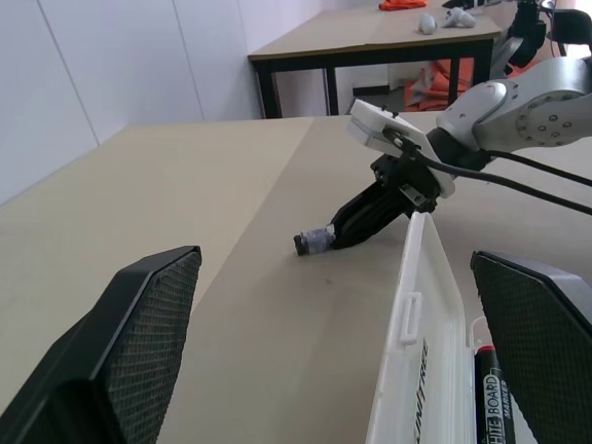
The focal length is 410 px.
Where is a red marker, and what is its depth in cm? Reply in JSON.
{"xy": [491, 399], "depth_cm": 21.1}
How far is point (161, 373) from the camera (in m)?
0.076
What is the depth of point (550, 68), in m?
0.301
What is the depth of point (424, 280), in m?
0.216
